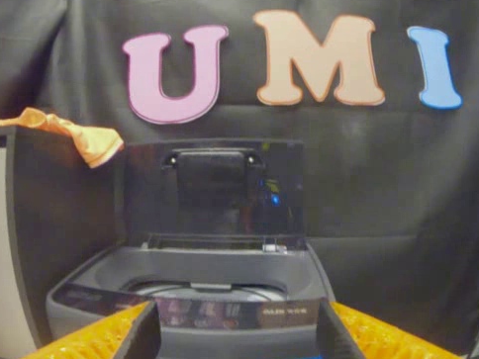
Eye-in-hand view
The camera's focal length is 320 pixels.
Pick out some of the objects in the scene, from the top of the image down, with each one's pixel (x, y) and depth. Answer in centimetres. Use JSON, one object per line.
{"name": "colorful letter decoration", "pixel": [345, 50], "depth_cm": 74.9}
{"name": "colorful letter decoration", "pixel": [438, 91], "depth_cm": 75.6}
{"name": "colorful letter decoration", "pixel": [147, 99], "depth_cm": 82.6}

